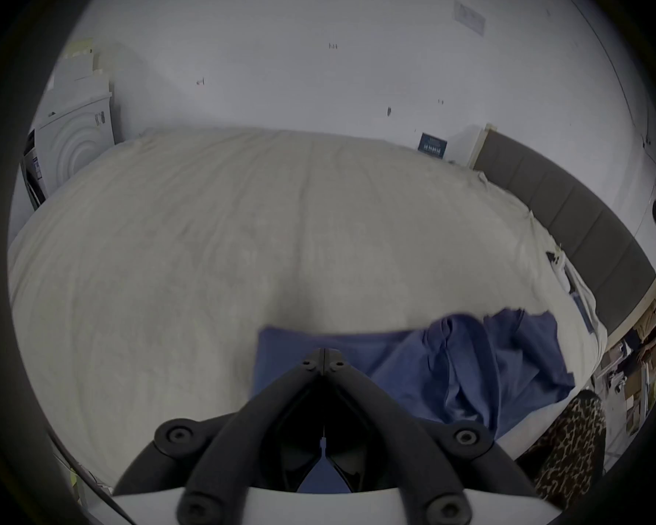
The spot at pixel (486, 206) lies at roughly 0.537 metres from the camera.
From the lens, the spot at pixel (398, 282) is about 0.258 metres away.
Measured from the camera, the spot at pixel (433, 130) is 0.916 metres away.
